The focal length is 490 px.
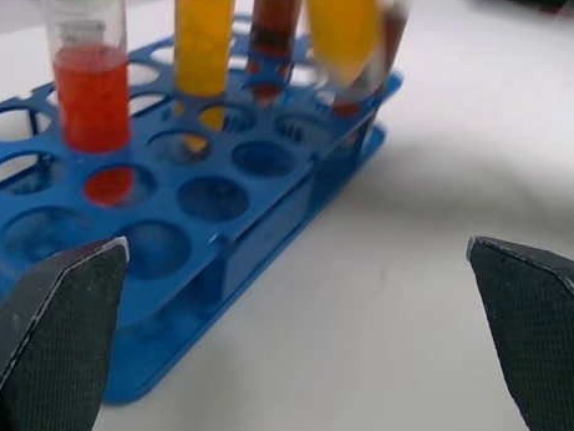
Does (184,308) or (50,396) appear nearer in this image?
(50,396)

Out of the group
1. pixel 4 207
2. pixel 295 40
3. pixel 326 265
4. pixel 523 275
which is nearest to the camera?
pixel 523 275

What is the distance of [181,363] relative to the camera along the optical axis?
0.594 feet

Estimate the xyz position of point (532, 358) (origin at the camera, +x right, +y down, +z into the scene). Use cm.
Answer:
(4.0, 2.3, 8.3)

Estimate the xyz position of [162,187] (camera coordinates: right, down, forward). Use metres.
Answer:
(-0.048, -0.011, 0.188)

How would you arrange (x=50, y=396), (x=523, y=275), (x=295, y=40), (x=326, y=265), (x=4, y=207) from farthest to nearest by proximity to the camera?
(x=295, y=40) > (x=326, y=265) > (x=4, y=207) > (x=523, y=275) > (x=50, y=396)

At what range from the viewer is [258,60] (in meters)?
0.29

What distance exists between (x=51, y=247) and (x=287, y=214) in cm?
9.8

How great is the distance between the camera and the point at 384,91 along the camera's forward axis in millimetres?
284

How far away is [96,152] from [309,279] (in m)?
0.11

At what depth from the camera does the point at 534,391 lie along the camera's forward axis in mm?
82

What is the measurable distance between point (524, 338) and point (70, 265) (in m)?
0.07

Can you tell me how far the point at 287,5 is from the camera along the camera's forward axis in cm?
27.8

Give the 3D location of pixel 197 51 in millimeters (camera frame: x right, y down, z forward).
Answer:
(-44, -80, 236)

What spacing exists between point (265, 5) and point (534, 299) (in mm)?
244

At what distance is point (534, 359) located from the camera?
8.2 cm

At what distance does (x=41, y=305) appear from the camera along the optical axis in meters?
0.07

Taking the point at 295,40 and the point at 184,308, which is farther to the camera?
the point at 295,40

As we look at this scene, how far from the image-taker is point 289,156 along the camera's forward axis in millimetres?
222

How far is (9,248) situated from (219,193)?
8.0cm

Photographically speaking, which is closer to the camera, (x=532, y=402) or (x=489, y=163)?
(x=532, y=402)

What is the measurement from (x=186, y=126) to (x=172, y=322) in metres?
0.09

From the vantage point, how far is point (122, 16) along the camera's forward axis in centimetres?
17.5
